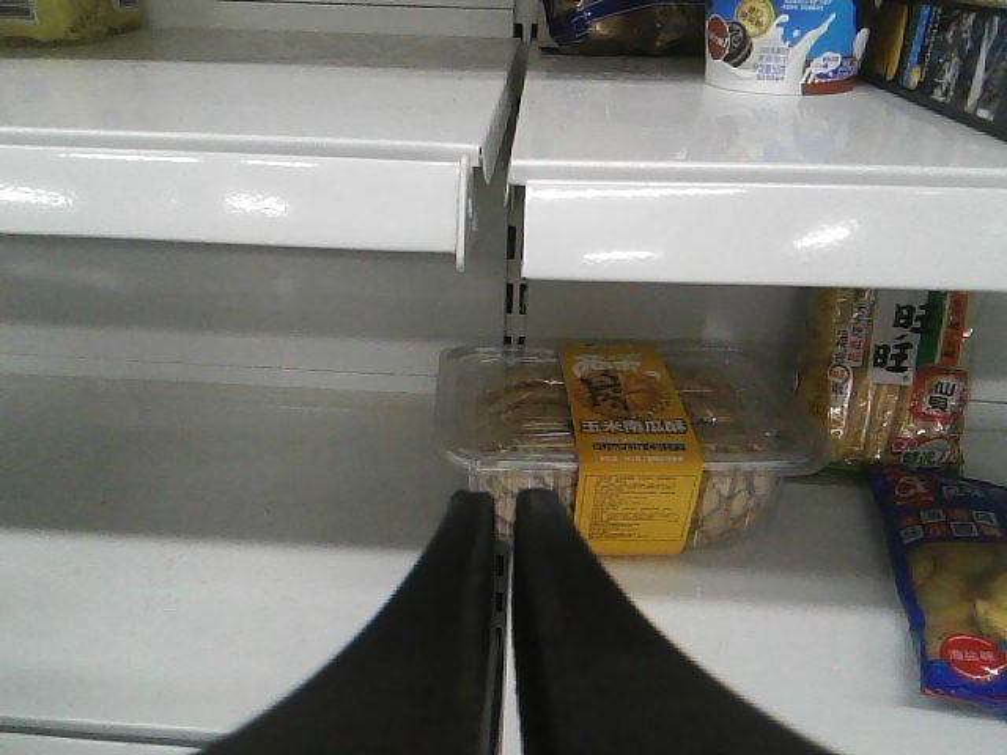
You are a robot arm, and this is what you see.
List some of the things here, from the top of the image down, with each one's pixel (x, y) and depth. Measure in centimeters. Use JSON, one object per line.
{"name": "yellow snack bag", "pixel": [881, 371], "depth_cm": 56.1}
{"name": "clear plastic food container", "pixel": [502, 414], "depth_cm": 49.9}
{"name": "blue snack bag", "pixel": [947, 535], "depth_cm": 48.0}

